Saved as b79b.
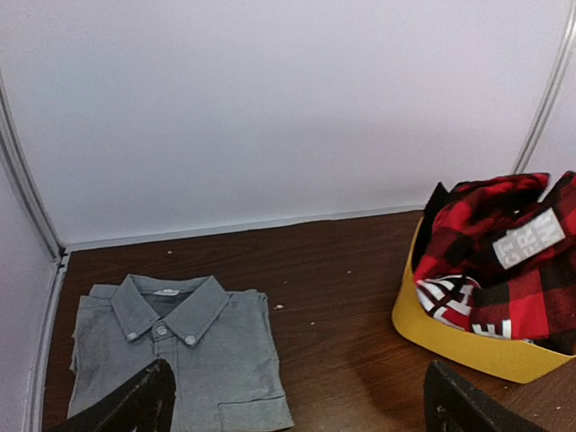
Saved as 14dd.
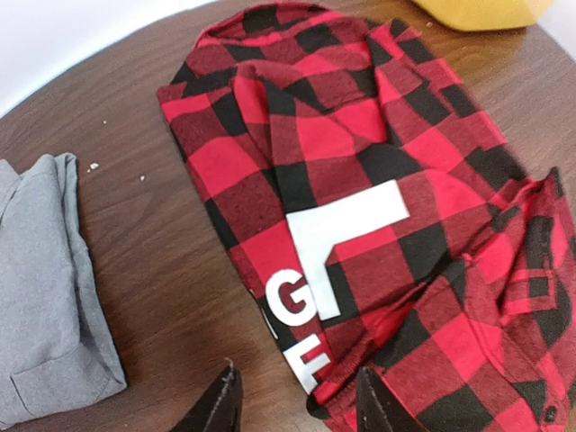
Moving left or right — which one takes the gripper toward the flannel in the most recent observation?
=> Right
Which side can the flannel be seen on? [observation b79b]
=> Right
